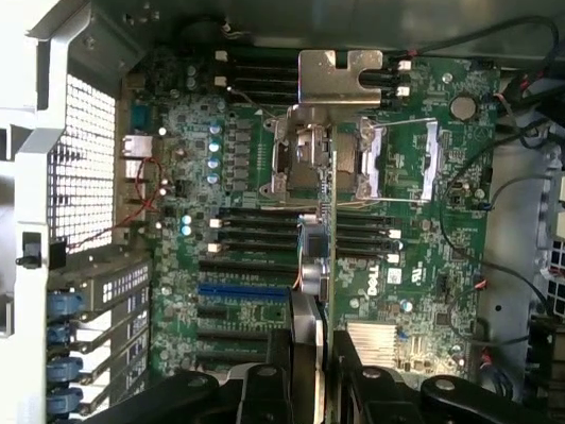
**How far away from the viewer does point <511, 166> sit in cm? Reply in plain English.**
Maybe 36.2 cm.

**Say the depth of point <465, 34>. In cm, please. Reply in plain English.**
Roughly 30.7 cm from the viewpoint.

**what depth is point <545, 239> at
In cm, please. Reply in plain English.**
The camera is 36.7 cm from point <545, 239>.

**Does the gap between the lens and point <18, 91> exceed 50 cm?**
No

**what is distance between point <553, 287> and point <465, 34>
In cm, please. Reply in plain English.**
~22.0 cm

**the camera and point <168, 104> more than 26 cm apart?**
Yes

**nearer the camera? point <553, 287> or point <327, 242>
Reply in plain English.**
point <327, 242>

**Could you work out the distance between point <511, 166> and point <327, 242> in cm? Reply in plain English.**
approx 28.2 cm

